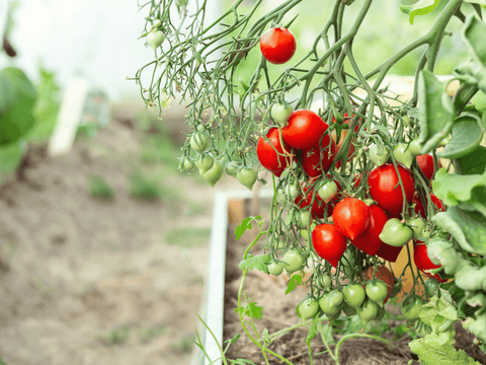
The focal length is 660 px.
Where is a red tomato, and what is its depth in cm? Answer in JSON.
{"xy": [391, 188], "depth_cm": 55.1}
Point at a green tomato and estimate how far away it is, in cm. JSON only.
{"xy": [396, 233], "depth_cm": 53.4}
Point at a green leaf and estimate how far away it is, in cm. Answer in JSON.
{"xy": [432, 111], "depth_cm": 44.6}
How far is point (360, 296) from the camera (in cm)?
59.2
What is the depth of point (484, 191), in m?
0.465
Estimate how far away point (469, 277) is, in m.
0.450
